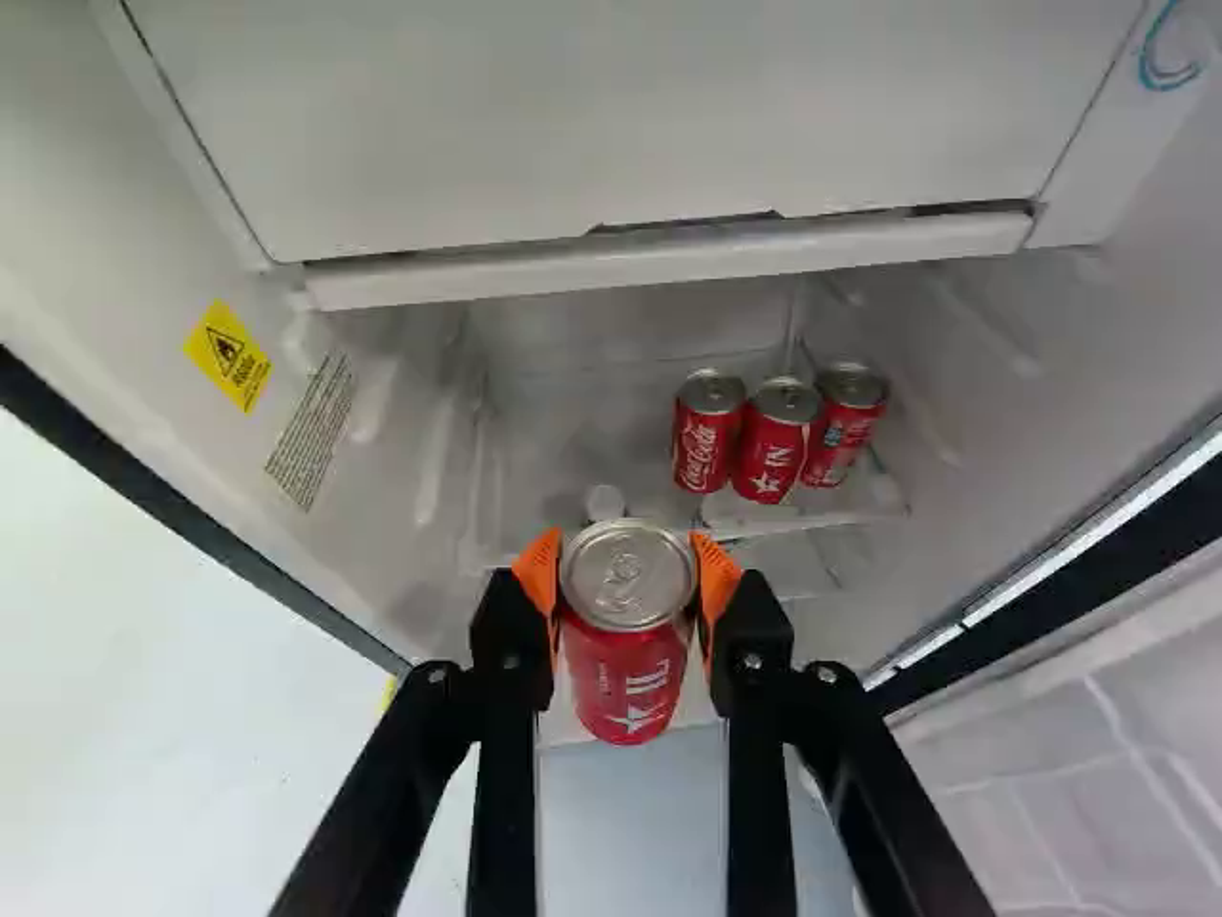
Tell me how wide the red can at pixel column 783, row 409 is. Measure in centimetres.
Roughly 4.7 centimeters
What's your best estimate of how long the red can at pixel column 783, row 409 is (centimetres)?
Roughly 10.7 centimeters
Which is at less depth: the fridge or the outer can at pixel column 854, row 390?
The fridge
